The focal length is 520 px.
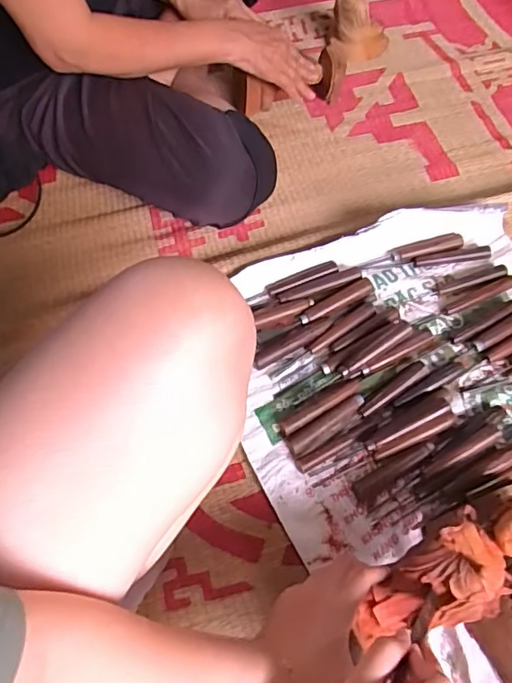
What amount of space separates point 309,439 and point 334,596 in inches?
7.49

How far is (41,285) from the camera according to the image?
2.465 feet

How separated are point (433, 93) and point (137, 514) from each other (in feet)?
2.97

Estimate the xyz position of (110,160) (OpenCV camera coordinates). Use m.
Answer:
(-0.197, -0.245, 0.692)

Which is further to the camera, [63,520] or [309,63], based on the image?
[309,63]

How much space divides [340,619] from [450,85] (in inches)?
35.67

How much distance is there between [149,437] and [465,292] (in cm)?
54.5

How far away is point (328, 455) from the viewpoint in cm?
62.1

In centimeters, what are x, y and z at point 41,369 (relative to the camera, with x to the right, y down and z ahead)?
(-13.1, 1.6, 31.9)

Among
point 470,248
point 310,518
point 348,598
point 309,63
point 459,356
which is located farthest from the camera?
point 309,63

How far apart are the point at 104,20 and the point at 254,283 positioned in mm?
388

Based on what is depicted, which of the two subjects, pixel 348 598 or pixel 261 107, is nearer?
pixel 348 598

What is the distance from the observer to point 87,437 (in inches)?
12.30

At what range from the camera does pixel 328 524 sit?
1.939 ft

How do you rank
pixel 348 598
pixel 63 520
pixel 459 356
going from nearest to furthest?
pixel 63 520, pixel 348 598, pixel 459 356

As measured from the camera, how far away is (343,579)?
0.48m

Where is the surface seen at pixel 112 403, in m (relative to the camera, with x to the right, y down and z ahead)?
(-0.086, 0.037, 0.314)

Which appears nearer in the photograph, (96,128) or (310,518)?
(310,518)

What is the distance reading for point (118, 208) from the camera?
0.80 meters

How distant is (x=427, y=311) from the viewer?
2.335ft

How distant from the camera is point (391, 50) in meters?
0.99

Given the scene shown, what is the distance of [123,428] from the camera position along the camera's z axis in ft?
1.04

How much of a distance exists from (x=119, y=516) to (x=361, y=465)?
0.36 meters
